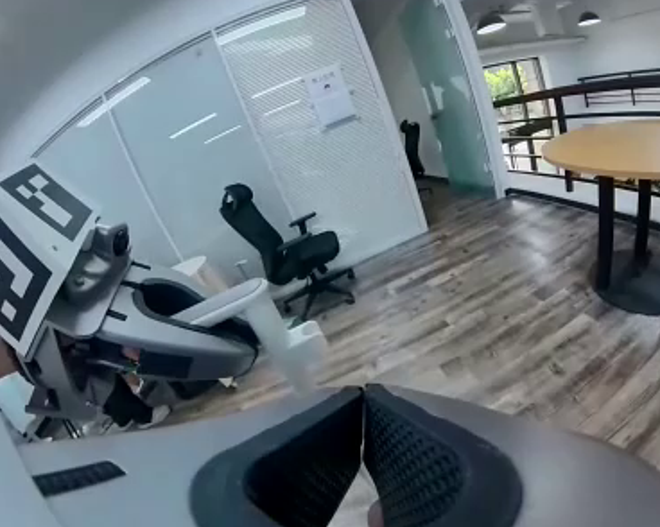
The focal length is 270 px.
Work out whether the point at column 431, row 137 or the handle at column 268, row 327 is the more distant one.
point at column 431, row 137
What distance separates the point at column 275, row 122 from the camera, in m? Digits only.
2.05
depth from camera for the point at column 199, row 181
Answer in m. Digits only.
2.16
